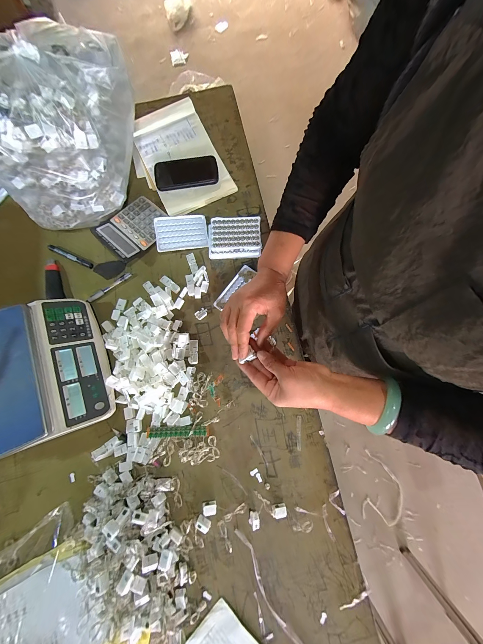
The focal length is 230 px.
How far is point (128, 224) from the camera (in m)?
0.572
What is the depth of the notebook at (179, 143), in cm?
62.6
